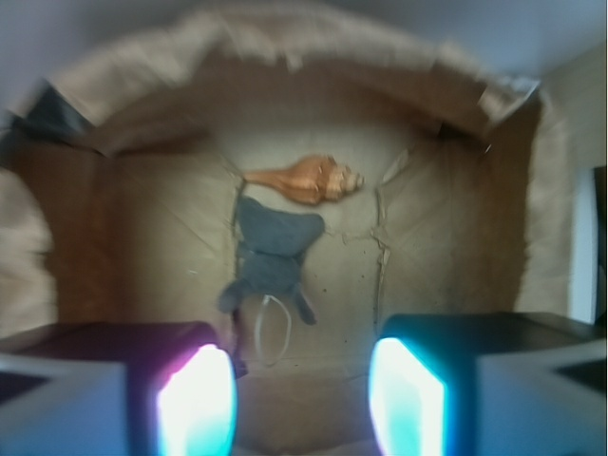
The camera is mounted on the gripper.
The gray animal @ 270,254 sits 20.8 centimeters from the camera.
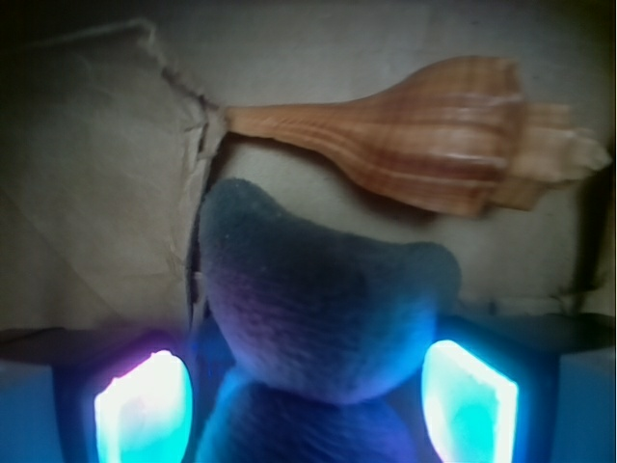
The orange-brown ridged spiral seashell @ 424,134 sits 5.3 centimeters from the camera.
